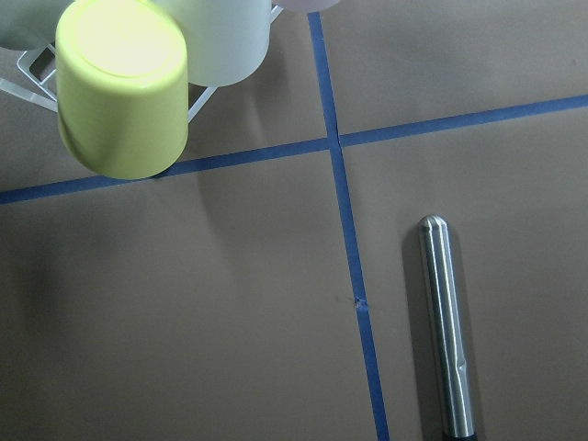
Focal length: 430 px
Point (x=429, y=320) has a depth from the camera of 13.5 inches.
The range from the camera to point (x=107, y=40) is 7.5 inches.
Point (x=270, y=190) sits 13.6 inches from the camera.
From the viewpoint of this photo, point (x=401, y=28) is 13.5 inches away.
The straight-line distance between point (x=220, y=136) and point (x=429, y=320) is 8.8 inches.
